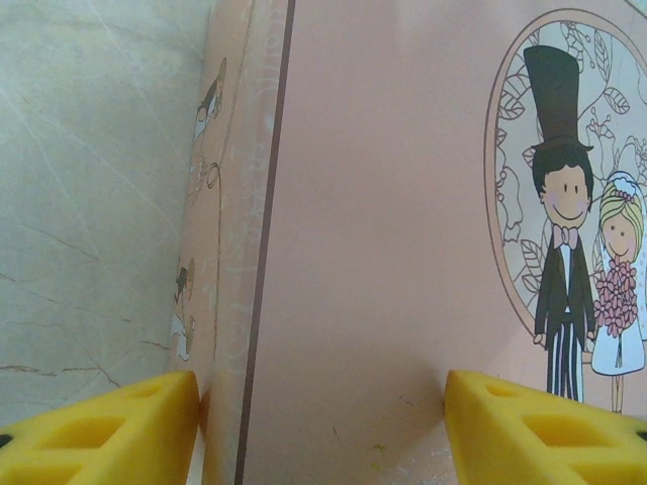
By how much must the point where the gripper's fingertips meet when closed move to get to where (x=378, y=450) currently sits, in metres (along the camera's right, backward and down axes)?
(0.013, 0.006, 0.010)

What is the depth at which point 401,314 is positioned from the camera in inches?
3.59

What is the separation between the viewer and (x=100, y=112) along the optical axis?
0.449ft

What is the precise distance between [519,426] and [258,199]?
0.06 meters

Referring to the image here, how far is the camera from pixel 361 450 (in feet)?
0.28

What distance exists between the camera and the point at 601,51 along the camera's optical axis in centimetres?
13.0

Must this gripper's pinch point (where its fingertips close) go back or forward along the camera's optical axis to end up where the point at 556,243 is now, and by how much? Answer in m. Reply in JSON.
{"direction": "forward", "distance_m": 0.026}

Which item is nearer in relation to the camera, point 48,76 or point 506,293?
point 506,293

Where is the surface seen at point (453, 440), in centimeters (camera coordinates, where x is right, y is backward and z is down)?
(3.0, -8.8, 4.4)

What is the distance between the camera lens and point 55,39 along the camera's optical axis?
0.429 ft

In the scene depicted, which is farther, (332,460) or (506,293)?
(506,293)

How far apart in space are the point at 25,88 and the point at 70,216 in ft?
0.14

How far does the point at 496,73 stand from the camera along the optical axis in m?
0.11

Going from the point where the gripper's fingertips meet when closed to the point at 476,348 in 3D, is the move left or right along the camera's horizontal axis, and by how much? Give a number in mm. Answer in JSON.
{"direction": "right", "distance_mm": 40}

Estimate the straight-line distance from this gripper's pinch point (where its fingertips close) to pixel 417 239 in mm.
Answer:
43

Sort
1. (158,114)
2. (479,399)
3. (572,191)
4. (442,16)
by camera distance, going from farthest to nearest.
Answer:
(158,114), (572,191), (442,16), (479,399)

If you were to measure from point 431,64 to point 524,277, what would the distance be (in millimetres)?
63

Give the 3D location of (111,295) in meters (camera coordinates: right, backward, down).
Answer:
(-0.071, -0.137, 0.018)

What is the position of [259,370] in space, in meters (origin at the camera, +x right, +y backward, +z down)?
(-0.011, -0.077, 0.025)

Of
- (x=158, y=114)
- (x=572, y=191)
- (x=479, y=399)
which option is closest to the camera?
(x=479, y=399)

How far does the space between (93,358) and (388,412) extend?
0.10 meters

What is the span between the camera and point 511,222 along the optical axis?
0.363ft

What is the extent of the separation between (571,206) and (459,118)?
0.05 m

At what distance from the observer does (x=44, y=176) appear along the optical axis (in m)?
0.13

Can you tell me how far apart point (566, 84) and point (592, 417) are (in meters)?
0.10

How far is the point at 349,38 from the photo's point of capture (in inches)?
3.45

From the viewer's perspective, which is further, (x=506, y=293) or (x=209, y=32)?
(x=209, y=32)
